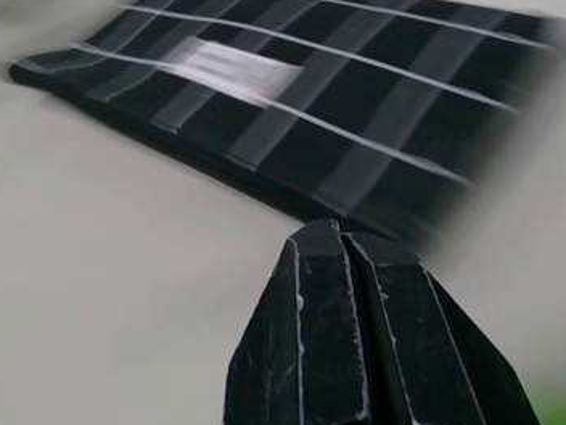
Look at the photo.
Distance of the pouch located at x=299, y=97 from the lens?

263 mm

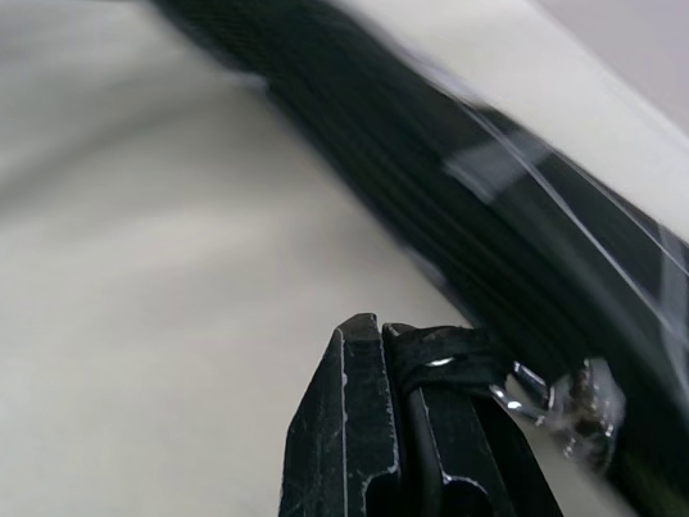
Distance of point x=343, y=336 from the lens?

75 mm

